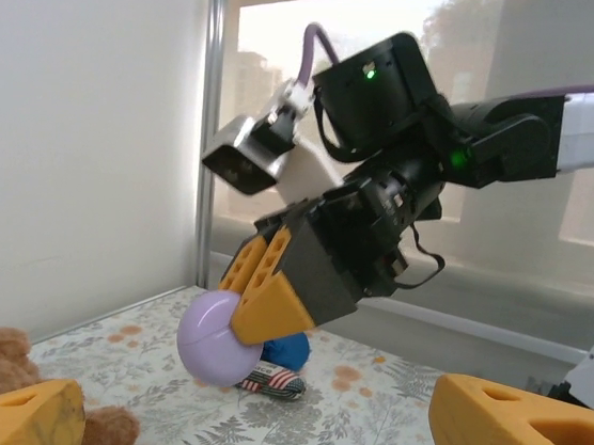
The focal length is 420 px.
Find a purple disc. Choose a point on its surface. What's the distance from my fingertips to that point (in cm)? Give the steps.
Where the fingertips would meet: at (256, 398), depth ≈ 9.3 cm
Purple disc: at (213, 354), depth ≈ 21.2 cm
Ahead = object depth - fingertip depth = 21.2 - 9.3 = 11.9 cm
Right of the fingertips ≈ -1.9 cm
Down from the fingertips ≈ 2.2 cm
Total distance = √(ahead² + right² + down²) = √(11.9² + (-1.9)² + 2.2²) = 12.2 cm
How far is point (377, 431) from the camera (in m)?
0.568
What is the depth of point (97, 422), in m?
0.450
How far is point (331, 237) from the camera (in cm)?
24.0
